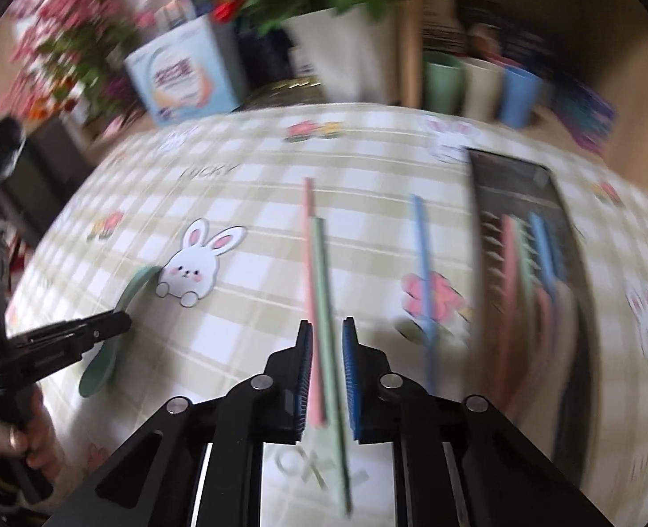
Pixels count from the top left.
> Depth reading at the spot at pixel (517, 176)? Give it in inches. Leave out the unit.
8.2
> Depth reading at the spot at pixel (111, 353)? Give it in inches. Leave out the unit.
6.9
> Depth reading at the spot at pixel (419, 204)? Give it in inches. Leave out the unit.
9.1
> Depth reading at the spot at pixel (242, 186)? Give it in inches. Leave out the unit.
11.2
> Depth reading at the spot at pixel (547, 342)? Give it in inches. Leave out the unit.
5.6
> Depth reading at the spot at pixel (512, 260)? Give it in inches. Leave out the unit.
7.2
